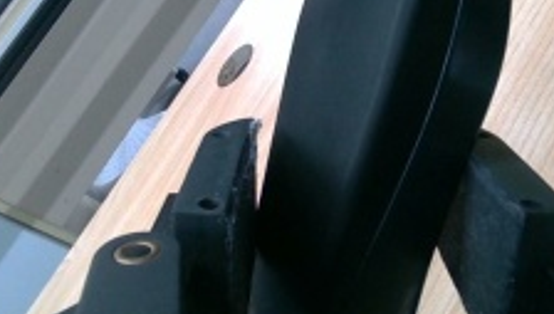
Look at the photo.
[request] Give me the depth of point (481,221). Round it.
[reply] 8 centimeters
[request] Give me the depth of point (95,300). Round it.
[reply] 6 centimeters
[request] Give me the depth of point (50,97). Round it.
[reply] 138 centimeters
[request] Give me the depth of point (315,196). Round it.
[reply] 8 centimeters
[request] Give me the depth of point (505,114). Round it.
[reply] 25 centimeters
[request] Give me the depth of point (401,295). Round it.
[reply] 8 centimeters
